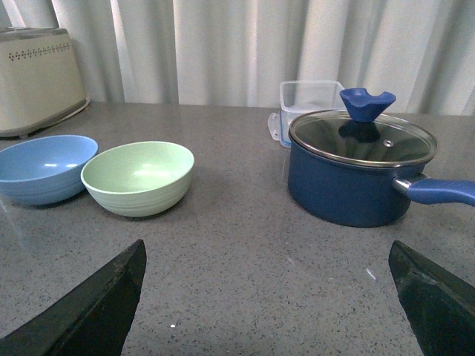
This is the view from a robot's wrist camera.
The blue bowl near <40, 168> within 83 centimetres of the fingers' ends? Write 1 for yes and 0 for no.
1
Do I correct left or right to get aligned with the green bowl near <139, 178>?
left
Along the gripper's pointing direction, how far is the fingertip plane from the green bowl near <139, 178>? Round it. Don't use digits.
twenty-nine centimetres
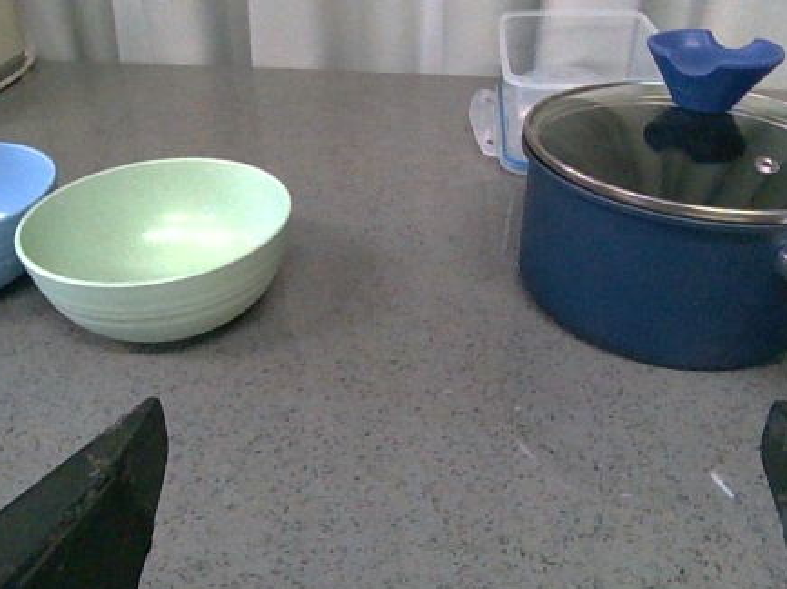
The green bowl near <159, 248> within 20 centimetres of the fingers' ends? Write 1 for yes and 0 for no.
0
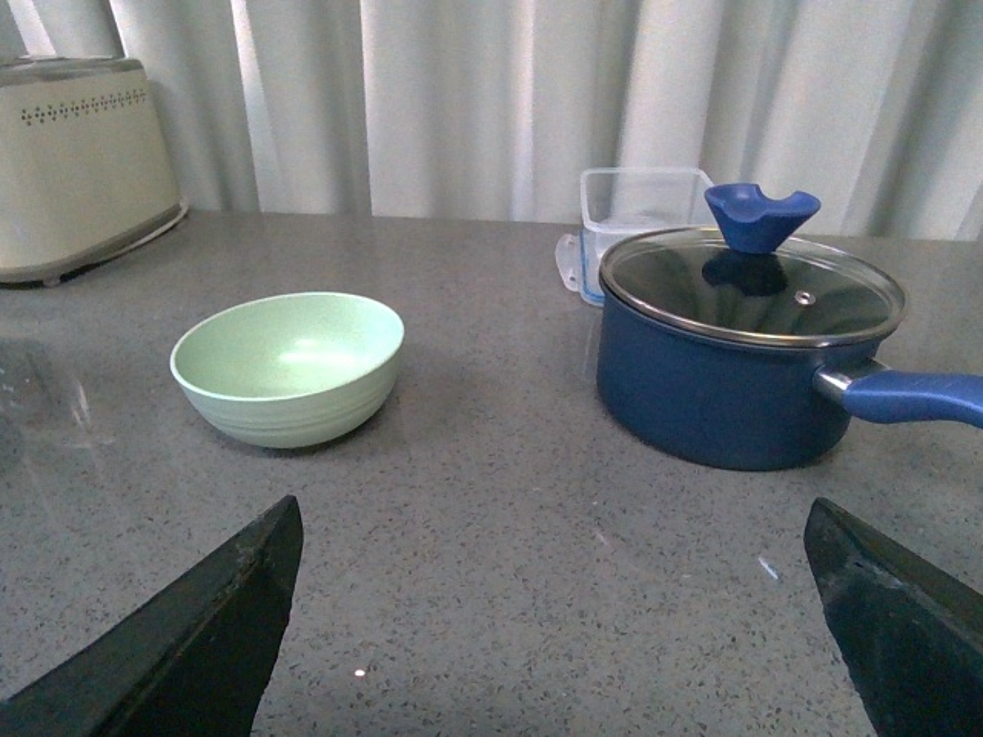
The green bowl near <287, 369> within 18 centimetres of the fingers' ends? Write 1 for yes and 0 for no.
0
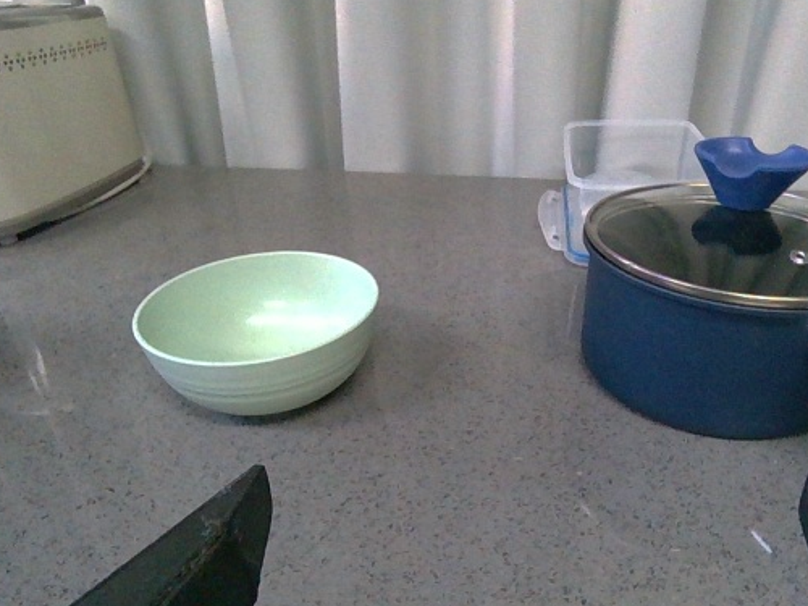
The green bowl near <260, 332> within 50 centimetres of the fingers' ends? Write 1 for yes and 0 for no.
1
